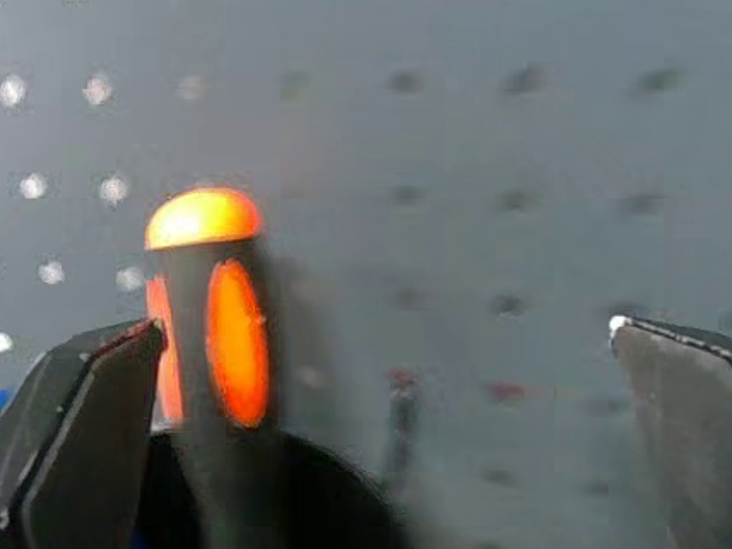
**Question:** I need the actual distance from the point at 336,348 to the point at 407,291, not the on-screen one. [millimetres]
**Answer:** 25 millimetres

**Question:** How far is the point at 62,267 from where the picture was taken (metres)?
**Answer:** 0.180 metres

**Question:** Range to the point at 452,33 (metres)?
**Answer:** 0.137 metres

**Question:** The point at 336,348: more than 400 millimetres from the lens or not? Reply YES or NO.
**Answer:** NO

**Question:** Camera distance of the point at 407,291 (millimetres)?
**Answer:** 160 millimetres

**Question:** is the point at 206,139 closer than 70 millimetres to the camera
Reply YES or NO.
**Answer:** NO

